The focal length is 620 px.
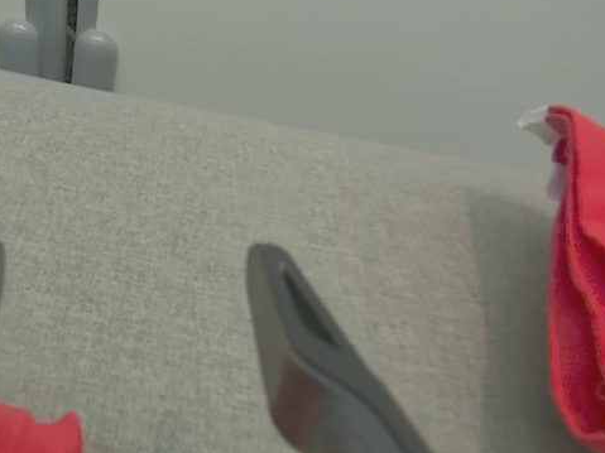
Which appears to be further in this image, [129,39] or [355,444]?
[129,39]

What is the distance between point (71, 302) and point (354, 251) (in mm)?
99

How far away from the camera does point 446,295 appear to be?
8.58 inches

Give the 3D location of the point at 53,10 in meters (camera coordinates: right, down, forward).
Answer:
(-0.213, -0.191, 0.506)

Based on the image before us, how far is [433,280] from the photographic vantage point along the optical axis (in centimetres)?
22.2

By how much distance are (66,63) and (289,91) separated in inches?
8.16

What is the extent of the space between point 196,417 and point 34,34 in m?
0.466

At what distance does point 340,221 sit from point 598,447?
0.359 feet

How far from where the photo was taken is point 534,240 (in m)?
0.261

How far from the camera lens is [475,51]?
555 mm

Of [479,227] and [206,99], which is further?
[206,99]

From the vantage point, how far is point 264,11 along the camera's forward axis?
524 mm

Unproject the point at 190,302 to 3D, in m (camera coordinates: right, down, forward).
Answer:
(-0.032, 0.022, 0.179)

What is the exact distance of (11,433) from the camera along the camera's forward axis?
4.50 inches

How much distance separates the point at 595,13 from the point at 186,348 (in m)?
0.488

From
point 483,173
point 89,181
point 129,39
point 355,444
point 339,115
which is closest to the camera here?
point 355,444

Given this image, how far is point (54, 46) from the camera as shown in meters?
0.528

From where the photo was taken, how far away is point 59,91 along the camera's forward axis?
0.253 meters

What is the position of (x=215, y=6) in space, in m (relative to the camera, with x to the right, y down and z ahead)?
(-0.072, -0.185, 0.517)

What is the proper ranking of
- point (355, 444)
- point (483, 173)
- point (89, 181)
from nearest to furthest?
point (355, 444) → point (89, 181) → point (483, 173)

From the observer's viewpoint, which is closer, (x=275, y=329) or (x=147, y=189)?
(x=275, y=329)

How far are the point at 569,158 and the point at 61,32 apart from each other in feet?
1.479

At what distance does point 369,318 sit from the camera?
19.8 cm
